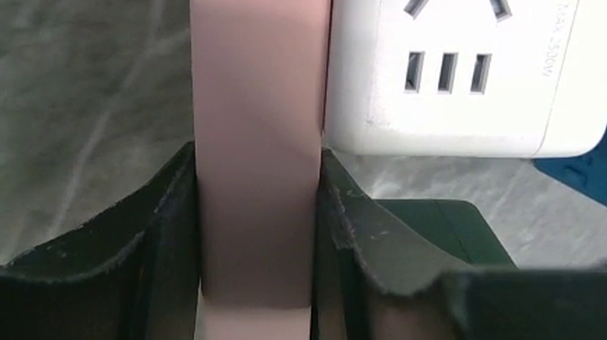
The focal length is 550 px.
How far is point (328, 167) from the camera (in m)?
0.12
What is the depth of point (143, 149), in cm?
16.8
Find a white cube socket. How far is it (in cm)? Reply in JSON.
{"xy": [483, 6], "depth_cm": 8.8}
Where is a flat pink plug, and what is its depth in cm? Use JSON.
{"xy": [258, 35], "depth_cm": 9.6}
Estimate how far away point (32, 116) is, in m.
0.14
